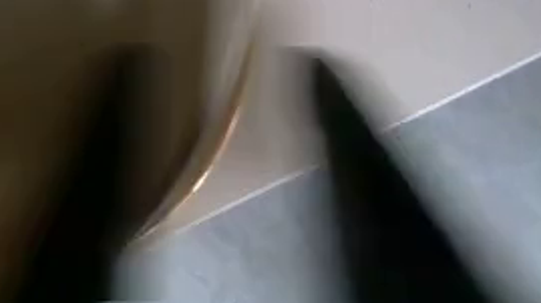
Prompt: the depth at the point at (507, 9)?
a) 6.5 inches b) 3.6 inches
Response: a

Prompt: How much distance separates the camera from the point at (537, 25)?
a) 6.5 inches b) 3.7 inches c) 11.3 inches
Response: a

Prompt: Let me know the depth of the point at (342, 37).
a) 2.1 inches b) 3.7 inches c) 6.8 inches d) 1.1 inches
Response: c

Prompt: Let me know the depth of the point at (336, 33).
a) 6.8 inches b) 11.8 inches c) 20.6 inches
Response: a

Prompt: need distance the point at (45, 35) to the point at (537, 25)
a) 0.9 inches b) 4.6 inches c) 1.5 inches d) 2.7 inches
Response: b

